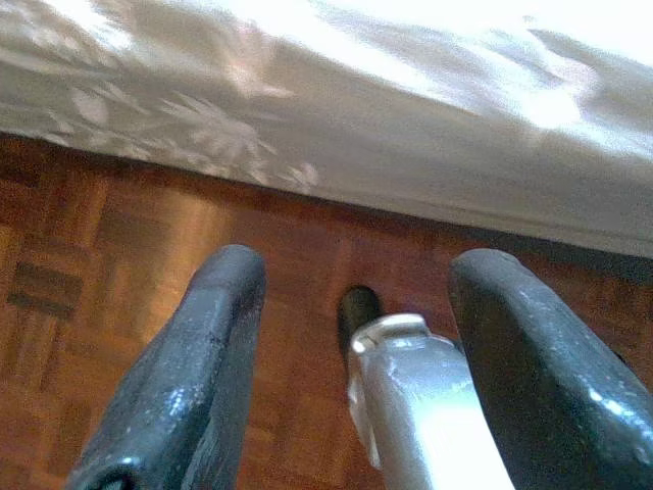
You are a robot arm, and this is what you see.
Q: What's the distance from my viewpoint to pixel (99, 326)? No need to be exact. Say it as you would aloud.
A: Sixty-six centimetres.
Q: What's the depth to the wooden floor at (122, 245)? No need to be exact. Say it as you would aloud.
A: Sixty-seven centimetres.
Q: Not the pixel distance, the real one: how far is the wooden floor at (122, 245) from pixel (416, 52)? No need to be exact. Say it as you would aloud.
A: Fifty-nine centimetres.
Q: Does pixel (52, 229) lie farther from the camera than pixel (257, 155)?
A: Yes.
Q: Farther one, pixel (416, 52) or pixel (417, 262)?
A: Pixel (417, 262).
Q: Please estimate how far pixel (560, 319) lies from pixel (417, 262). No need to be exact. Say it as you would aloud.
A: Fifty-nine centimetres.
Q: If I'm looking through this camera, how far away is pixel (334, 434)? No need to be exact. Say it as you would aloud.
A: Sixty-five centimetres.
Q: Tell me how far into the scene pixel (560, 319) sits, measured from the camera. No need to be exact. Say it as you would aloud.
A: Seven centimetres.
